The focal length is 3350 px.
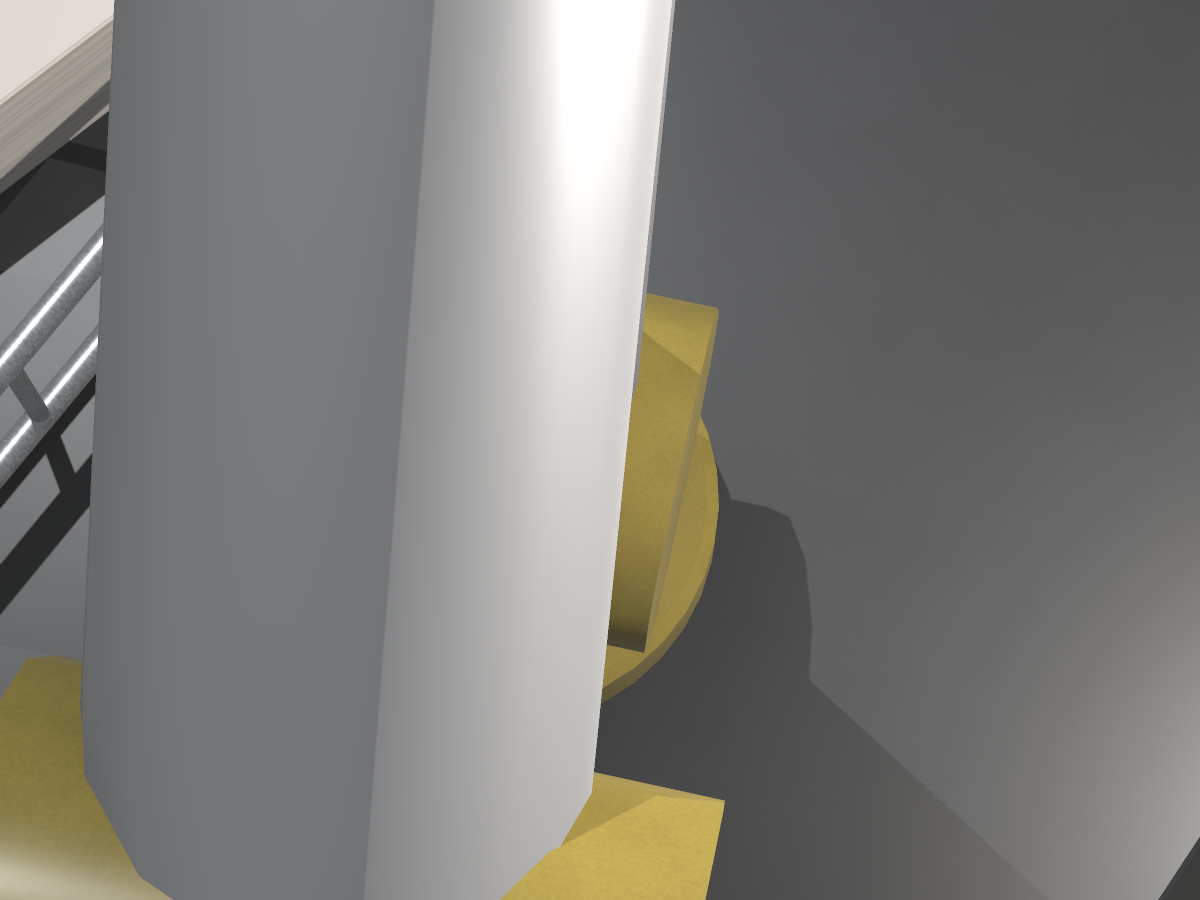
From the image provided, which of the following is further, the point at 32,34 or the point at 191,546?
the point at 32,34

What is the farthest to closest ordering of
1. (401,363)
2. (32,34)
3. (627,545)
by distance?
1. (32,34)
2. (627,545)
3. (401,363)

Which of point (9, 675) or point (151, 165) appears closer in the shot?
point (151, 165)

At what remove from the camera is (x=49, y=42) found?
1070 millimetres

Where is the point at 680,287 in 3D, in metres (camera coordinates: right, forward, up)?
(0.027, 1.117, 0.054)

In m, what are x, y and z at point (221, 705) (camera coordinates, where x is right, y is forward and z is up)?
(-0.055, 0.487, -0.037)

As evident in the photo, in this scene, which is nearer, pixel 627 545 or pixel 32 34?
pixel 627 545

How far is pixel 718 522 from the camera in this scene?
1097mm

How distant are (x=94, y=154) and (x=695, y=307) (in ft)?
0.833

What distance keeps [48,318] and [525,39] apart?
1.967 feet

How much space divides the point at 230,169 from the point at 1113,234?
27.39 inches

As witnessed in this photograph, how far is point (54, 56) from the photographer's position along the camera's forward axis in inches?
42.07

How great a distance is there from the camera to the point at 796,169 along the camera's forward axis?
1127mm

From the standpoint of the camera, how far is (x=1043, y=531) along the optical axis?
1.096m

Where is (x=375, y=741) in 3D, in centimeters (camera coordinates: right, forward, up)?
(-3.2, 48.5, -4.2)

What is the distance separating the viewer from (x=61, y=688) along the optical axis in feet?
1.742

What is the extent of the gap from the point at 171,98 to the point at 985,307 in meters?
0.675

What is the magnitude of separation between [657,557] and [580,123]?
0.484 metres

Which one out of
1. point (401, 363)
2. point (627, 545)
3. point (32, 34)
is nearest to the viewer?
point (401, 363)

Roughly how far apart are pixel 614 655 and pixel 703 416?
0.322ft

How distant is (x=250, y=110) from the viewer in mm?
460

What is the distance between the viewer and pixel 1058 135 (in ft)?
3.708

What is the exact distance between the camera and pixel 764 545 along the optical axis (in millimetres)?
1095
